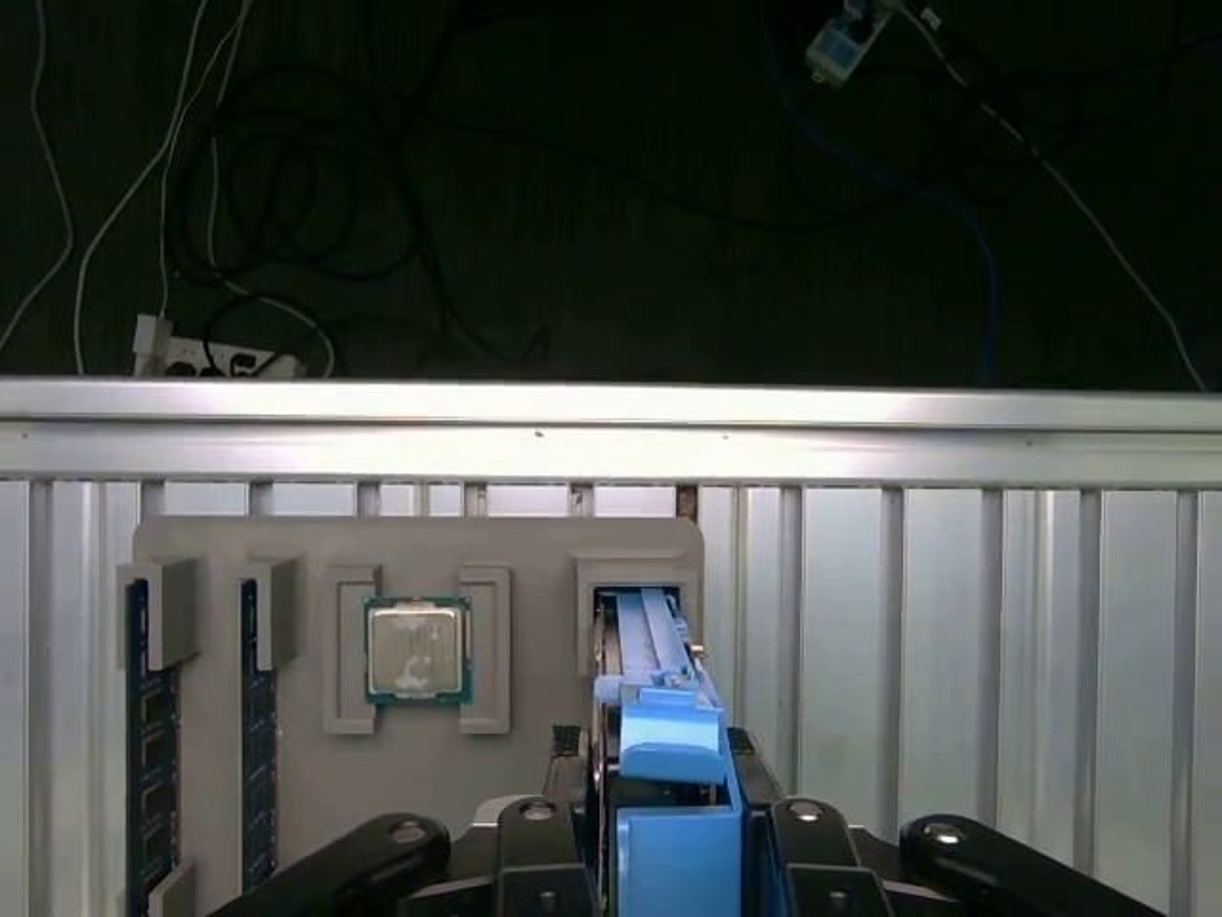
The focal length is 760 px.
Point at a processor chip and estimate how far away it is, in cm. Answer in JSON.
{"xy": [417, 650], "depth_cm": 26.1}
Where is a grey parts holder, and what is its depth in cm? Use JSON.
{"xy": [516, 545], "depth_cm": 27.4}
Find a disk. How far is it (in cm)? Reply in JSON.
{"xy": [669, 736], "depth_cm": 13.1}
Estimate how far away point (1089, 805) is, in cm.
29.7
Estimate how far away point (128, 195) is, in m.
1.102
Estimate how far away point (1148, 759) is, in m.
0.299
